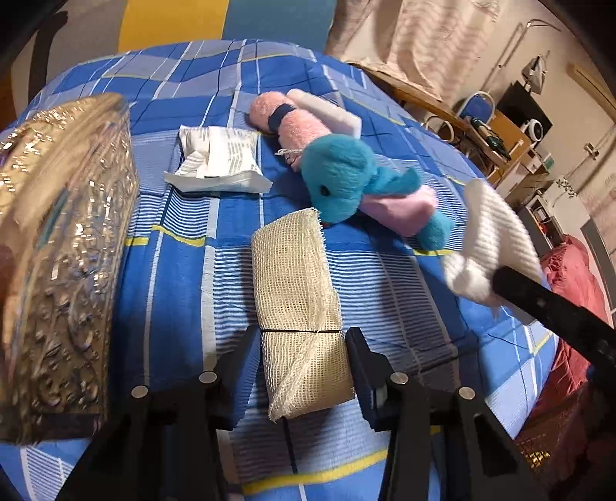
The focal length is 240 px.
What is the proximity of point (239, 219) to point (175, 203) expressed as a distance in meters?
0.052

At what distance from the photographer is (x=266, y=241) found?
12.9 centimetres

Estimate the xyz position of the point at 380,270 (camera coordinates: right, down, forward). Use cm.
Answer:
(6.2, 0.1, 18.0)

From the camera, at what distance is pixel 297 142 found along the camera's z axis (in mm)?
195

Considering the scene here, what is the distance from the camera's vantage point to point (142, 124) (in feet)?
0.668

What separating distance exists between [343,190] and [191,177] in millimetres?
112

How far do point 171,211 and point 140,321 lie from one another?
0.268 ft

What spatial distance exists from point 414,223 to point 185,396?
7.41 inches

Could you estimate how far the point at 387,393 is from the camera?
70 millimetres

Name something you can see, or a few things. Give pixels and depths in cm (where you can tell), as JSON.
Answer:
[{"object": "blue checked bed", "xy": [181, 293], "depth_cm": 12.8}, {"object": "pink rolled cloth", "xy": [287, 125], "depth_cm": 19.9}, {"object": "embossed metal box", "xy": [57, 250]}, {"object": "teal plush toy", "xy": [346, 177], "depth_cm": 15.1}, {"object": "white printed packet", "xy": [217, 160], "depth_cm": 15.8}, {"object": "white roll", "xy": [327, 111], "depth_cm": 22.0}]

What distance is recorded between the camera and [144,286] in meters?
0.118

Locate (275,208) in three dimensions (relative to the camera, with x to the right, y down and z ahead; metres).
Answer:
(-0.022, -0.049, 0.187)

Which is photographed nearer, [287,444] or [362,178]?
[287,444]

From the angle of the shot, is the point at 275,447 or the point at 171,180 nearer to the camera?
the point at 275,447

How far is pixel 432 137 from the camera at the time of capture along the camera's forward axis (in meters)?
0.421

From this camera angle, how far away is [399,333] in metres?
0.154

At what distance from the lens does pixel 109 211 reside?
0.292ft
